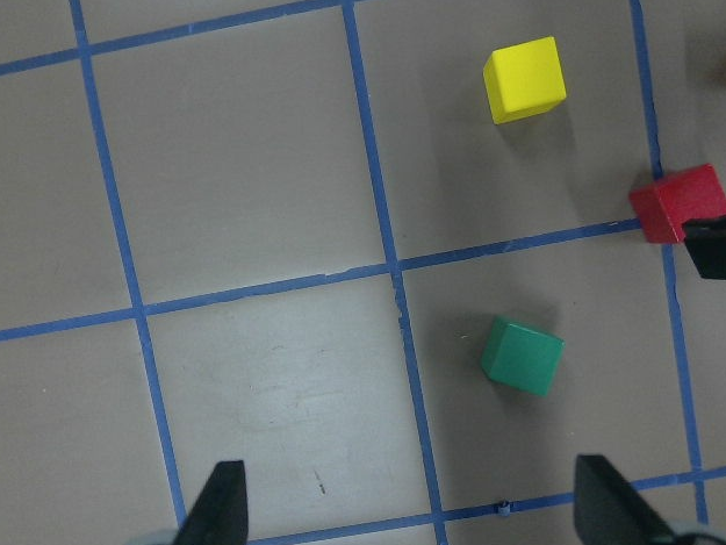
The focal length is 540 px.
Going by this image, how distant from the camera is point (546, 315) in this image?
1.572ft

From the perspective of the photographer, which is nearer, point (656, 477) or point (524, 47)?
point (524, 47)

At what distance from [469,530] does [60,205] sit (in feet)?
1.568

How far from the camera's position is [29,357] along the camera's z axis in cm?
49.9

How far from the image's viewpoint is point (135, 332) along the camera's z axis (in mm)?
494

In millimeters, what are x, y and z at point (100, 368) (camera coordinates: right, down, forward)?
(-243, 89, 498)

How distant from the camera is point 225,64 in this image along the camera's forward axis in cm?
47.4

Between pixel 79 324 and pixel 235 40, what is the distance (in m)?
0.293

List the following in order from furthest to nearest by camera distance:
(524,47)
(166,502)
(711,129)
(166,502), (711,129), (524,47)

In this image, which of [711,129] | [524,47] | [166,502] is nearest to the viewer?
[524,47]

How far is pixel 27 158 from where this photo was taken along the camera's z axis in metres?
0.487

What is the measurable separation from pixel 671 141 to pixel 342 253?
302mm

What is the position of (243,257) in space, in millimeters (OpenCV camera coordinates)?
(-108, -14, 486)

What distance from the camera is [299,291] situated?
48.6 cm

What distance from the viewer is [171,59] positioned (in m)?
0.476

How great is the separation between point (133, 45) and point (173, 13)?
46 mm

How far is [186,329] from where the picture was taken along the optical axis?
1.616ft

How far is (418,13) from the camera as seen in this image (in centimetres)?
46.5

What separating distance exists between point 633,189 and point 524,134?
0.351 ft

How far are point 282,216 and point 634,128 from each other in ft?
1.037

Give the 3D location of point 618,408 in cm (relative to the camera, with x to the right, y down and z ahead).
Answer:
(23.0, 12.2, 48.3)

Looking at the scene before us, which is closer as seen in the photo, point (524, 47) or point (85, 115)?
point (524, 47)
